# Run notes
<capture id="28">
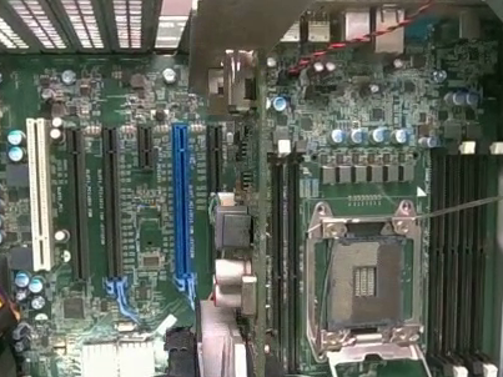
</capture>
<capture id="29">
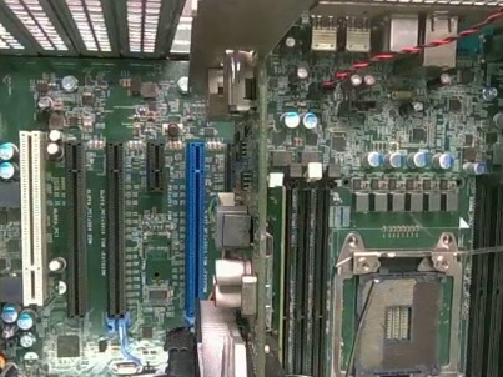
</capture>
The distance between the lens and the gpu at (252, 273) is 124 millimeters.
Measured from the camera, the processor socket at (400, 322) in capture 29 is 286 millimeters away.
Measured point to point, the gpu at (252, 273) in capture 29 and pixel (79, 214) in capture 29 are 141 millimeters apart.
